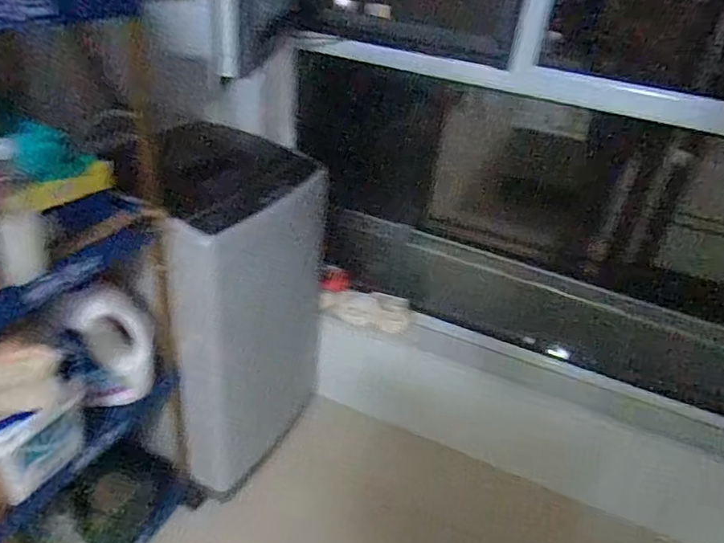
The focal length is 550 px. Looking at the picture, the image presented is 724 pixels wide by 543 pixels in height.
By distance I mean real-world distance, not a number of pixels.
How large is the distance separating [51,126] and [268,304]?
2.263 feet

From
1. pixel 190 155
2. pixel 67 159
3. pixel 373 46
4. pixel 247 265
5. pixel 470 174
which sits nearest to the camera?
pixel 67 159

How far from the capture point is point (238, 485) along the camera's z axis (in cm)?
155.6

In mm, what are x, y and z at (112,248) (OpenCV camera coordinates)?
(-472, -43, 1043)

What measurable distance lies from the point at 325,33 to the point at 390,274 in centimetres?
68.7

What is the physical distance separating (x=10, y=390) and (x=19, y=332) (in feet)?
0.367

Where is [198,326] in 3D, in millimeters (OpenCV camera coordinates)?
(-373, 125, 1254)

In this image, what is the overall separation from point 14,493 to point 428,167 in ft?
4.119

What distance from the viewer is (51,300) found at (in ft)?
3.159

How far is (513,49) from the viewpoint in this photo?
129.0cm

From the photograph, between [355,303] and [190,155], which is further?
[355,303]

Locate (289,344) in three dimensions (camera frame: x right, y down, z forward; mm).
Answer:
(-211, 211, 1605)

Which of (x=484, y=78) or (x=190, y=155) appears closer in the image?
(x=190, y=155)

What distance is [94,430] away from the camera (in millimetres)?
1108

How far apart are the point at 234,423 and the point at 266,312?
298 mm

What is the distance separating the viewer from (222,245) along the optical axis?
1246 millimetres

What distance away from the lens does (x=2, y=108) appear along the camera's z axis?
79.7 centimetres

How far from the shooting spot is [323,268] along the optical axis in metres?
1.661

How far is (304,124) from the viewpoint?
1547 millimetres

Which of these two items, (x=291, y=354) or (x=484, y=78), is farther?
(x=291, y=354)

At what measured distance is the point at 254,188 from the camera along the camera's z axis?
49.83 inches

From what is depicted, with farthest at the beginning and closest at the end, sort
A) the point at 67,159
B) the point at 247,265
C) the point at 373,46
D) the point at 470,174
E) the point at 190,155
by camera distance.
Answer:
the point at 470,174 > the point at 373,46 > the point at 247,265 > the point at 190,155 > the point at 67,159

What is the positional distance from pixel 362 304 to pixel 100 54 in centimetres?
97.3
